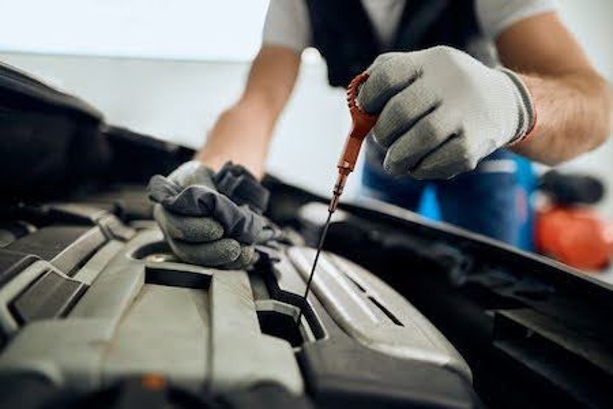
the gray work glove located at x=443, y=111 aperture needed (metres): 0.12
the glove cuff located at x=523, y=108 z distance from camera (metres): 0.57
